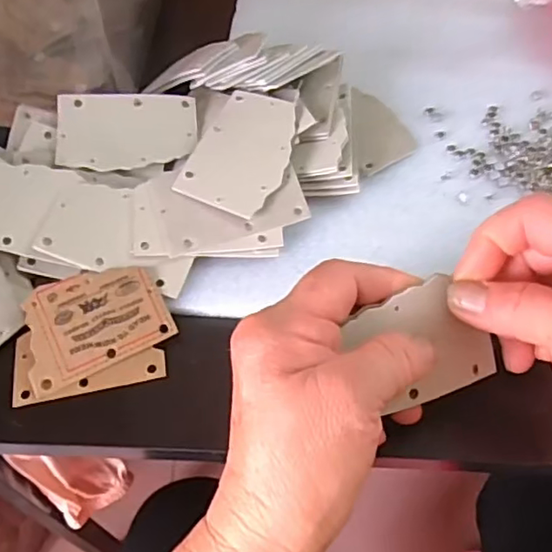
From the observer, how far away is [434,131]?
0.395 meters

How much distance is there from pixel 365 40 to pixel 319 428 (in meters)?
0.350

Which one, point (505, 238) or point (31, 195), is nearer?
point (505, 238)

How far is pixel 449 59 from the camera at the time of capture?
0.442 meters

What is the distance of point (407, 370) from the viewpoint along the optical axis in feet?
0.770

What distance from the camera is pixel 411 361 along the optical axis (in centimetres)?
23.7

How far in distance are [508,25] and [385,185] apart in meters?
0.197

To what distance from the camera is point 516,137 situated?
15.23 inches

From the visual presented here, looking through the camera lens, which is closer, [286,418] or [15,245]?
[286,418]

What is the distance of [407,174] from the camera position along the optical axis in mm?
377

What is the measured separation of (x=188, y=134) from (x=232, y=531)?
0.798 ft

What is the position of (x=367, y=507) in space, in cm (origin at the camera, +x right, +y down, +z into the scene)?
(14.0, 35.3, 90.3)

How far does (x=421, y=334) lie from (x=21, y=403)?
206 millimetres

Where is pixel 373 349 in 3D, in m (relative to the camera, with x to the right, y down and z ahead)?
(0.038, 0.029, 0.232)

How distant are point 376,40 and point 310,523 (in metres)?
0.376

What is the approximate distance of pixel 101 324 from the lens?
32.1cm

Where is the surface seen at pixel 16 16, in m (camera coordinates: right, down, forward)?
(-0.181, -0.180, 0.411)

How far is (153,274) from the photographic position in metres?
0.332

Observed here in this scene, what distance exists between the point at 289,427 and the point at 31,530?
0.896 metres

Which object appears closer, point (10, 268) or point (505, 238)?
point (505, 238)

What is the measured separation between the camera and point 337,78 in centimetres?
39.7

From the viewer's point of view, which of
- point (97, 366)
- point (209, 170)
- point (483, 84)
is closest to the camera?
point (97, 366)

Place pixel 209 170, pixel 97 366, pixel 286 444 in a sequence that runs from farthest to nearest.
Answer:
pixel 209 170 > pixel 97 366 > pixel 286 444
